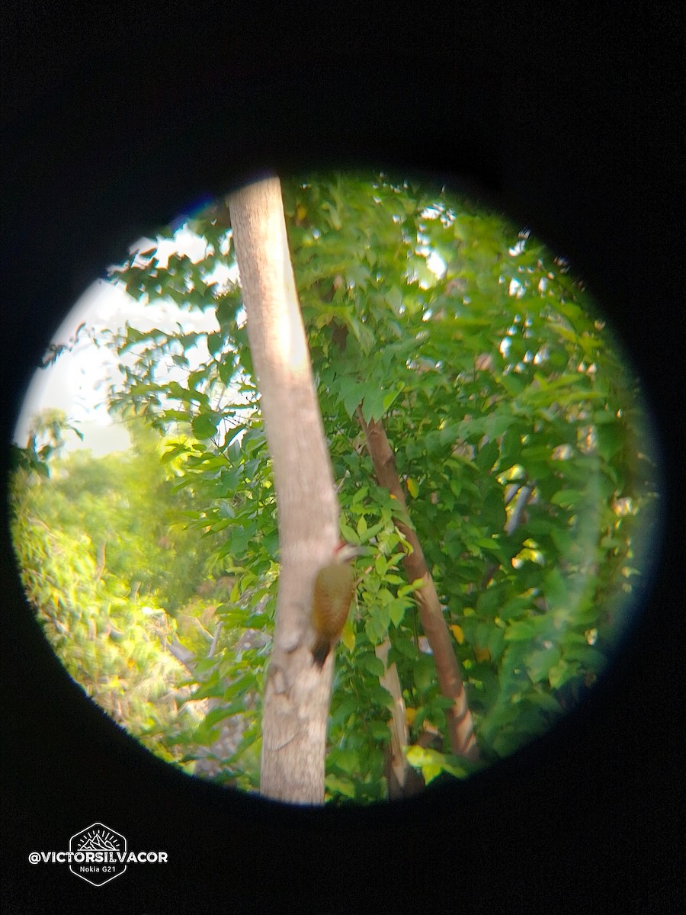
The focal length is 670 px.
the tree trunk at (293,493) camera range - 98.0 cm
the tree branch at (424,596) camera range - 109.0 cm
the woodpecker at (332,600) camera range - 93.3 cm
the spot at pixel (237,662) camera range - 111.6 cm
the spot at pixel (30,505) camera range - 107.9 cm
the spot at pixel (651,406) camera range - 88.5 cm
